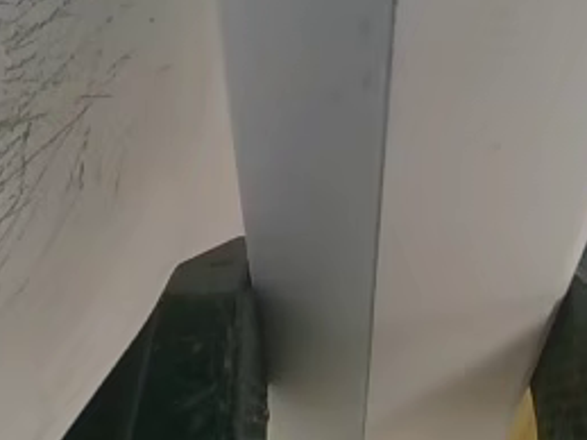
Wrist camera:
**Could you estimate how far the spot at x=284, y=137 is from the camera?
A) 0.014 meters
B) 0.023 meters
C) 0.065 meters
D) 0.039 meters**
C) 0.065 meters

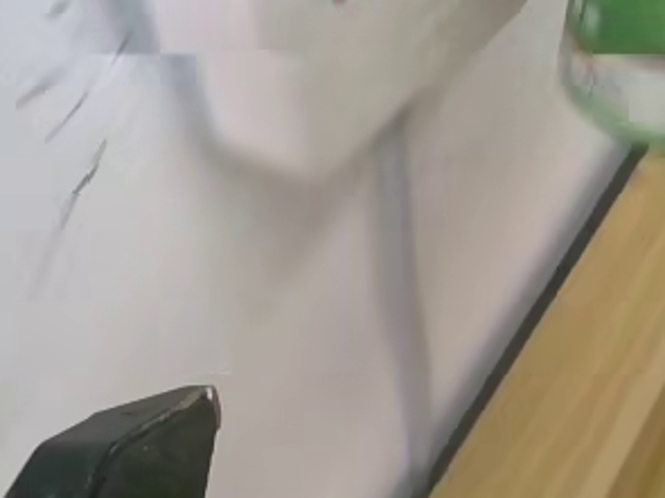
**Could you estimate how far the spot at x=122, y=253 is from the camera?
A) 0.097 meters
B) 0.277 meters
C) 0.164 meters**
C) 0.164 meters

